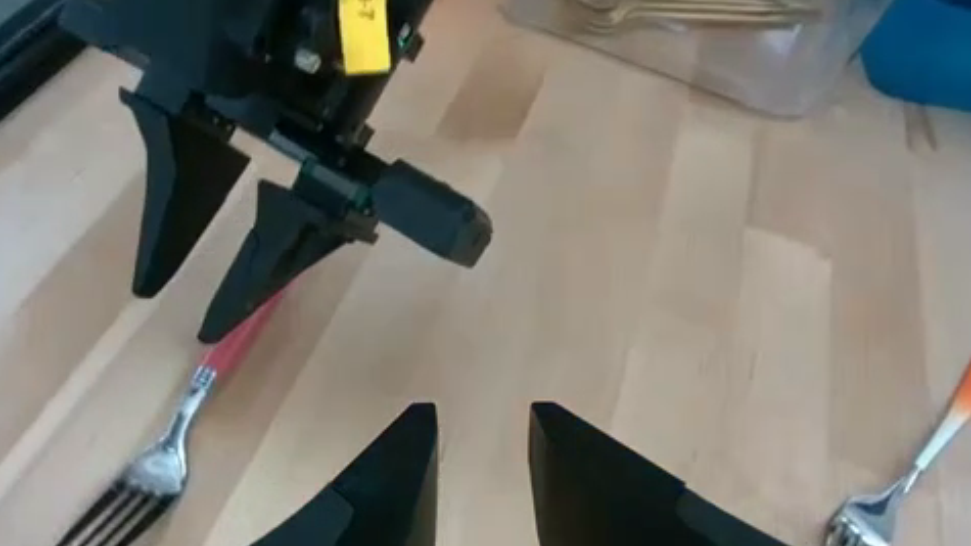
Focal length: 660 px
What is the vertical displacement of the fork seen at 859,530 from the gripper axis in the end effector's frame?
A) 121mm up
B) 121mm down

B

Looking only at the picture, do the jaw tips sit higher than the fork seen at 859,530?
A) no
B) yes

B

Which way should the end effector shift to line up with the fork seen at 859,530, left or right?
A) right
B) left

A

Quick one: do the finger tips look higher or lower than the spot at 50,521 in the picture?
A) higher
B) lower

A

